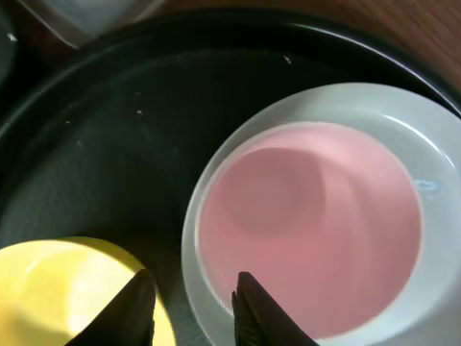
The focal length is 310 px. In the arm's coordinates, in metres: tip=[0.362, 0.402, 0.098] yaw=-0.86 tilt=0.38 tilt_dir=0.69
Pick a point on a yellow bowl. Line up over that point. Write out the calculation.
Yellow bowl: pixel (25, 299)
Where the gripper would land: (191, 224)
Gap right in the image ~ -0.104 m
Gap up in the image ~ -0.050 m
Image right, in the arm's axes = (cos(yaw), sin(yaw)) = (cos(-0.86), sin(-0.86)) = (0.652, -0.758)
Image up, in the arm's axes = (-sin(yaw), cos(yaw)) = (0.758, 0.652)
Move = gap right * image right + gap up * image up = -0.104 * (0.652, -0.758) + (-0.050) * (0.758, 0.652) = (-0.106, 0.046) m
Goal = tip + move = (0.362, 0.402) + (-0.106, 0.046) = (0.256, 0.448) m
Length of the move = sqrt((-0.106)**2 + 0.046**2) = 0.116 m
Already lined up (within 0.02 m)? 0.116 >= 0.02, so no
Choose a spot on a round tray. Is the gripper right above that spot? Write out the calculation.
Round tray: pixel (86, 166)
Where the gripper would land: (191, 224)
Gap right in the image ~ -0.066 m
Gap up in the image ~ 0.033 m
Image right, in the arm's axes = (cos(yaw), sin(yaw)) = (cos(-0.86), sin(-0.86)) = (0.652, -0.758)
Image up, in the arm's axes = (-sin(yaw), cos(yaw)) = (0.758, 0.652)
Move = gap right * image right + gap up * image up = -0.066 * (0.652, -0.758) + 0.033 * (0.758, 0.652) = (-0.018, 0.072) m
Goal = tip + move = (0.362, 0.402) + (-0.018, 0.072) = (0.344, 0.474) m
Length of the move = sqrt((-0.018)**2 + 0.072**2) = 0.074 m
Lined up (within 0.02 m)? 0.074 >= 0.02, so no
